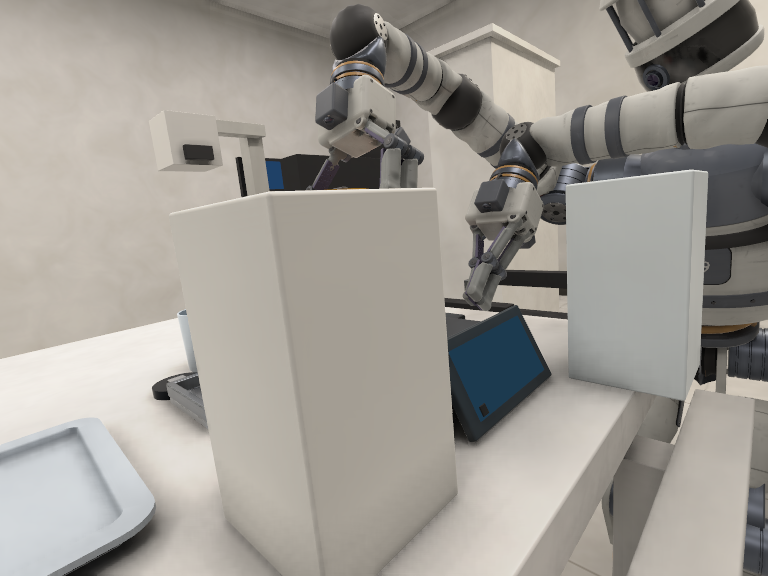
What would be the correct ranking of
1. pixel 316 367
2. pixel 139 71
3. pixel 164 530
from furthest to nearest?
pixel 139 71, pixel 164 530, pixel 316 367

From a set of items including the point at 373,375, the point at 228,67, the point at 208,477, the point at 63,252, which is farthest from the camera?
the point at 228,67

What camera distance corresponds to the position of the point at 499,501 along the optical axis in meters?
0.231

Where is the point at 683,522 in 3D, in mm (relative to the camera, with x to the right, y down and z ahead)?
(203, 159, 271)

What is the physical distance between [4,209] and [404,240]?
4.177 meters

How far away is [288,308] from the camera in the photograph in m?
0.147

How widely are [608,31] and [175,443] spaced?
467.3cm

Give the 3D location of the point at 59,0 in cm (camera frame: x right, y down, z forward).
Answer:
(-265.0, -234.8, 326.2)

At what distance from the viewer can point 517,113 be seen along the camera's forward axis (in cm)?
256.2

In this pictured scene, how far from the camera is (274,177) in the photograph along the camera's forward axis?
2384mm

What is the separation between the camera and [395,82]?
21.56 inches

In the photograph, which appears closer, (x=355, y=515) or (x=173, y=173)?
(x=355, y=515)

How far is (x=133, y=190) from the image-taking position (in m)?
3.710

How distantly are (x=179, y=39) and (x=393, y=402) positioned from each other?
4.923 m

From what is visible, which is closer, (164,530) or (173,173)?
(164,530)

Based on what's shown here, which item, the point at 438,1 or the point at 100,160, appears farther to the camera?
the point at 438,1

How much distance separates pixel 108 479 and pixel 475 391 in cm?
25.9

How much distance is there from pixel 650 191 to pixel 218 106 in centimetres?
476.1

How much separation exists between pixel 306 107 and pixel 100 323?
10.999 feet

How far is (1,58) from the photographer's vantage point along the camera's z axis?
303.7 centimetres

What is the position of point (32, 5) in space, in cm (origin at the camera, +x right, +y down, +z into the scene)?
(-276.9, -222.6, 314.6)

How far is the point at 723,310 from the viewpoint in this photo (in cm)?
65.7

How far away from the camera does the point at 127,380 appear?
0.492 metres
